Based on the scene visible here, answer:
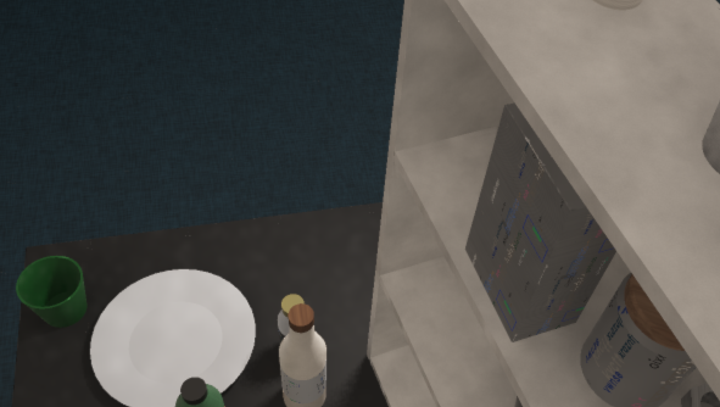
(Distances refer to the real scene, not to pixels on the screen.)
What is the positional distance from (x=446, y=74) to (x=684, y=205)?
0.301m

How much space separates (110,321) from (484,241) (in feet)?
2.269

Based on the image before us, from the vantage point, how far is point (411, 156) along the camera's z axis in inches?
27.89

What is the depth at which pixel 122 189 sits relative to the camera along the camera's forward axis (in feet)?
8.037

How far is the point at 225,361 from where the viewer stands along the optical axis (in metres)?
1.059

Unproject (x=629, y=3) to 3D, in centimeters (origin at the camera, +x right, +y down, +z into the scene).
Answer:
(18.6, -13.8, 49.4)

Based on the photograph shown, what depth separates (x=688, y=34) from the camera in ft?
1.594

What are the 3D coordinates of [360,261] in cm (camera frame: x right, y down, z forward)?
(0.0, 9.4, 118.6)

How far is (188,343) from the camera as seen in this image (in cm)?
108.2

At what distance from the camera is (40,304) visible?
1.099 meters

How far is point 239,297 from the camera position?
43.94 inches

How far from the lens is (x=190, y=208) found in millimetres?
2412

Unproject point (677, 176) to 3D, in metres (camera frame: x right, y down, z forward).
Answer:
(0.182, -0.016, 0.406)

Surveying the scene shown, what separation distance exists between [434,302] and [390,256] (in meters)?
0.077

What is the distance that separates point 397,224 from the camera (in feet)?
2.674
